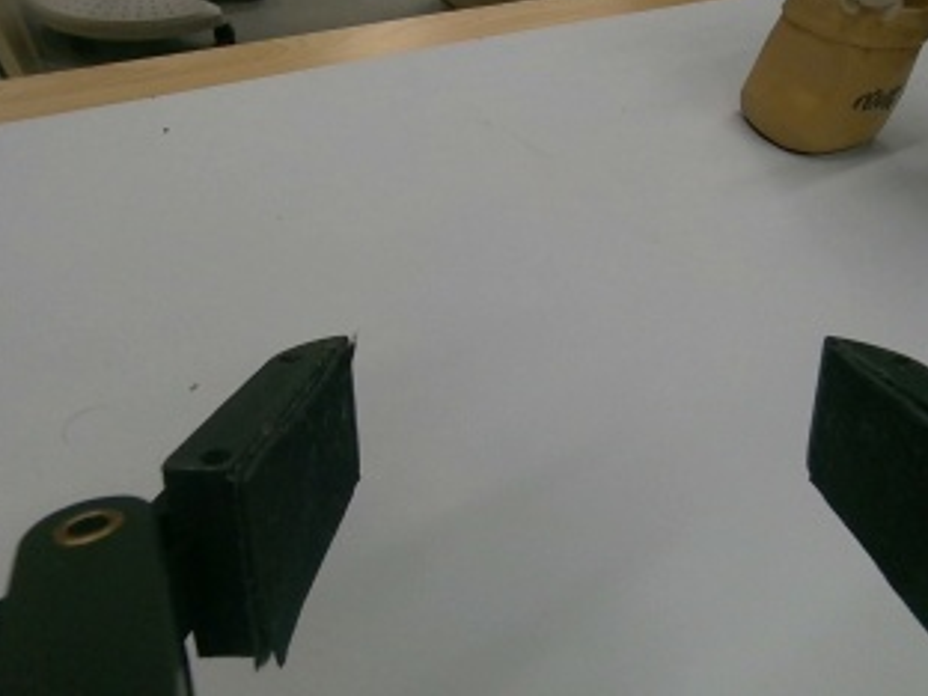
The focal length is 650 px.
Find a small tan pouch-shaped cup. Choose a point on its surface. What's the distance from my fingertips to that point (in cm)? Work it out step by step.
Where the fingertips would meet: pixel (570, 382), depth ~ 11.4 cm
Small tan pouch-shaped cup: pixel (822, 87), depth ~ 32.9 cm
Ahead = object depth - fingertip depth = 32.9 - 11.4 = 21.5 cm
Right of the fingertips ~ 14.8 cm
Down from the fingertips ~ -13.7 cm
Total distance = sqrt(ahead**2 + right**2 + down**2) = sqrt(21.5**2 + 14.8**2 + (-13.7)**2) = 29.5 cm
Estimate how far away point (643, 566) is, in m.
0.19
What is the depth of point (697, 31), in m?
0.47
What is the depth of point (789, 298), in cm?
27.4
